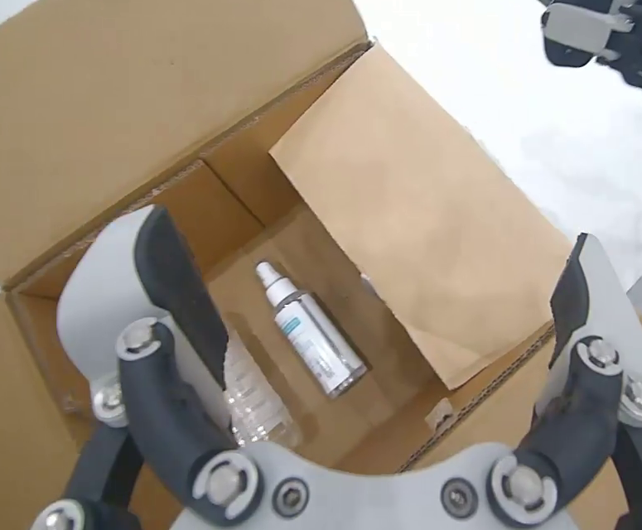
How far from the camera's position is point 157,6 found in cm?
24.5

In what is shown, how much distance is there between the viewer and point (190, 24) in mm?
253

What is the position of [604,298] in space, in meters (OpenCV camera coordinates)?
(0.070, 0.009, 0.089)

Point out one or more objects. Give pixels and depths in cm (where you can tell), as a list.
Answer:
- small spray bottle (309, 335): 36.3 cm
- clear plastic bottle (253, 393)

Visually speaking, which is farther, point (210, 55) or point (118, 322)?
point (210, 55)

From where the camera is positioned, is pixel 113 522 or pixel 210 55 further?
pixel 210 55

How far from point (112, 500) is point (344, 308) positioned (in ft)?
1.063

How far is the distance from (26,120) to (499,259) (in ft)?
0.997

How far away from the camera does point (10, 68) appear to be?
23.8cm

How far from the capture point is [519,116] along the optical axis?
16.43 inches

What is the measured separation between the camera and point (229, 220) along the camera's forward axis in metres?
0.379

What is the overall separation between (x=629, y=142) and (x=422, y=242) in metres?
0.333

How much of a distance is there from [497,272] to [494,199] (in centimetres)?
4.8

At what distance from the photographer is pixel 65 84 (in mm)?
247

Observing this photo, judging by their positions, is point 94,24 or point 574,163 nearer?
point 94,24

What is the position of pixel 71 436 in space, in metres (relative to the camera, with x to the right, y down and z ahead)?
(-0.140, 0.097, 0.249)

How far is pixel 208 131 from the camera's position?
0.279 m

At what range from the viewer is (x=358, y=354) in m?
0.388
